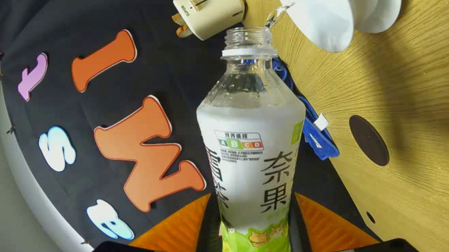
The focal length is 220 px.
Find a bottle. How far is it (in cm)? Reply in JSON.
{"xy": [249, 111], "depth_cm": 8.9}
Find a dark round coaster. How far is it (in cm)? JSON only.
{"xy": [364, 131], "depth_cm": 28.5}
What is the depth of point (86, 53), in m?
0.602
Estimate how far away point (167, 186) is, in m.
0.615
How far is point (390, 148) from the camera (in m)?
0.233
